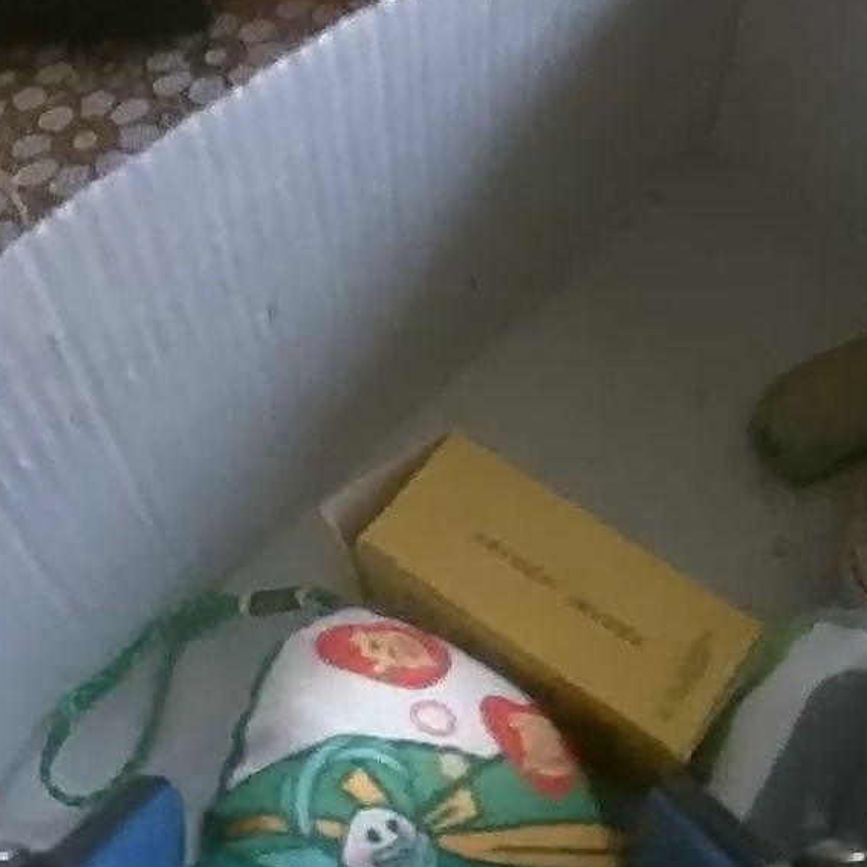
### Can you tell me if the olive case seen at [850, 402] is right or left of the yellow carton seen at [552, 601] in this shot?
right

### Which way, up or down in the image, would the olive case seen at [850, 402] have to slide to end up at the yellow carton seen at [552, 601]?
down

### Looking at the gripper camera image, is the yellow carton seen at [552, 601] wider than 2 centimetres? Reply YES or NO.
YES

